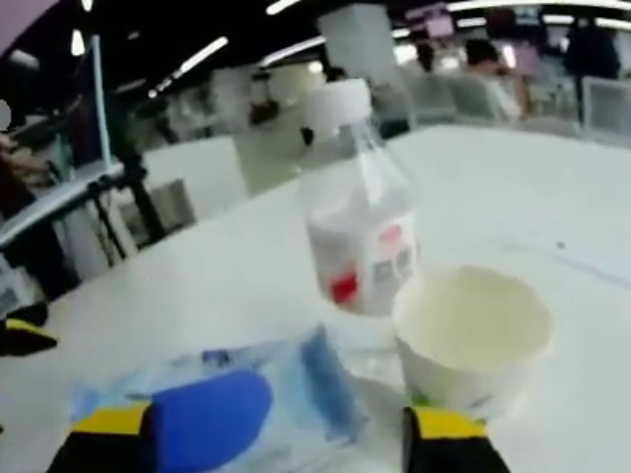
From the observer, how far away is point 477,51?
1815mm

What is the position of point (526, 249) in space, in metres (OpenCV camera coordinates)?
(0.215, 0.009, 0.292)

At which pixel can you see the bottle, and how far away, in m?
[358,216], 0.152 m

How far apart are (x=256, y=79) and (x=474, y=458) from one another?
544.2cm

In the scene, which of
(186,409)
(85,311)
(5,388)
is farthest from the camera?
(85,311)

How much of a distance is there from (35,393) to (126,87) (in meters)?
5.213

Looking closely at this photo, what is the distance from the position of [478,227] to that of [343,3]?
5.203 metres

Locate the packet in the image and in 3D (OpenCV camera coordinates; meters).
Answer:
[220,421], at (-0.057, 0.114, 0.177)

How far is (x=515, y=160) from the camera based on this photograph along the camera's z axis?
545 millimetres

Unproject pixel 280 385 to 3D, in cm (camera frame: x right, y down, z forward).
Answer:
(-2.1, 9.6, 20.0)

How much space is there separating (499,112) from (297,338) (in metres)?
2.079

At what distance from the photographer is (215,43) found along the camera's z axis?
4.425m

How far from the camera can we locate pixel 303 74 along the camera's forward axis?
183.18 inches

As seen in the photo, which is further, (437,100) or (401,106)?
(401,106)

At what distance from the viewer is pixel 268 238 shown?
1.443ft

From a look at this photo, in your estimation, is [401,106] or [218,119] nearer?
[401,106]

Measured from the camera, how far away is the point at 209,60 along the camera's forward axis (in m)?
4.481

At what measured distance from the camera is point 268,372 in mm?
212

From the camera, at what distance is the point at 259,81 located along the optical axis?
4.802 metres
